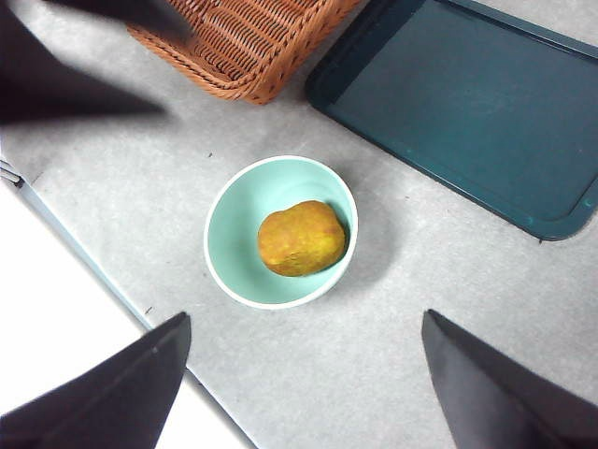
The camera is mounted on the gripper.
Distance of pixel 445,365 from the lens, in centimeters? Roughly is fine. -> I'd estimate 10 cm.
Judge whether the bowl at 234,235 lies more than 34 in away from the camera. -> no
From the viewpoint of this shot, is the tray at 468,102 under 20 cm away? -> no
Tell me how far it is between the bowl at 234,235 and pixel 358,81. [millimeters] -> 186 mm
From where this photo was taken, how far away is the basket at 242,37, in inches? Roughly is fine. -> Somewhere near 18 in.
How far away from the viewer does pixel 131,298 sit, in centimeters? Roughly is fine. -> Close to 39 cm.
